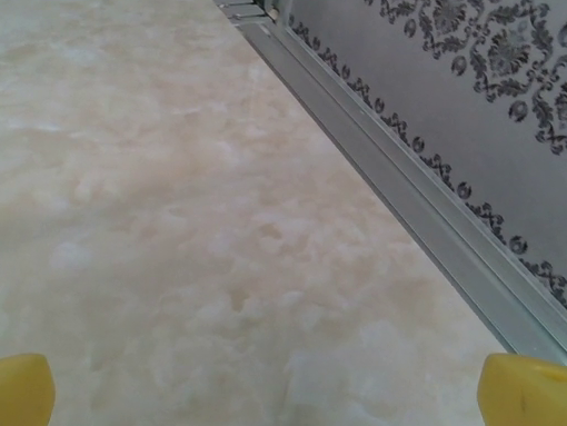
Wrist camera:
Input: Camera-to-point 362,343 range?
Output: 22.0cm
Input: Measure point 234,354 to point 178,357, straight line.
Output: 2.6cm
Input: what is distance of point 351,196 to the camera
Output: 28.9cm
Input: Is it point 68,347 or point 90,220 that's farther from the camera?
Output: Point 90,220
